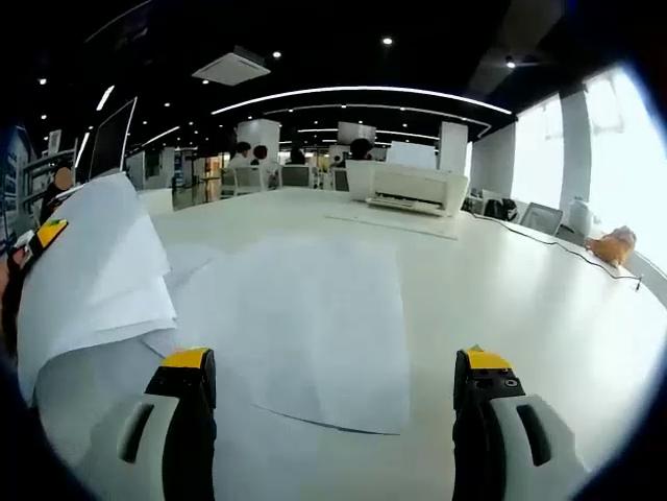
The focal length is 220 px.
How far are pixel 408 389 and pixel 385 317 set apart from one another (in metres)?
0.070

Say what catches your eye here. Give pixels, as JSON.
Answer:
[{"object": "table", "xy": [521, 302]}]

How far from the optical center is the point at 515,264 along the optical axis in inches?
11.65

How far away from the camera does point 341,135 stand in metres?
2.881

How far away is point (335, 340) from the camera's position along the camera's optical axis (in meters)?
0.140

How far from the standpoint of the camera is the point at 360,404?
94 millimetres

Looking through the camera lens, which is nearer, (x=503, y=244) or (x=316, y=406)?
(x=316, y=406)

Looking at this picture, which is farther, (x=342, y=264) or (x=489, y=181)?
(x=489, y=181)

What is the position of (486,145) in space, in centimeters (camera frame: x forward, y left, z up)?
(414.3, -391.3, 277.3)

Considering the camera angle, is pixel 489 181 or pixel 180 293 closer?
pixel 180 293

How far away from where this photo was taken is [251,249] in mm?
280

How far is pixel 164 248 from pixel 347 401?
32.3cm

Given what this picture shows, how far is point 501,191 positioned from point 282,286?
5086mm

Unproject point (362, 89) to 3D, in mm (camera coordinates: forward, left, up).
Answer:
(3262, -528, 3081)

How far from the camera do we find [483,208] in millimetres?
2143

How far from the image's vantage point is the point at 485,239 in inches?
16.96

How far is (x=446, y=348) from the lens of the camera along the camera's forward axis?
0.132m

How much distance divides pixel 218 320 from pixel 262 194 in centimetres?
76.6
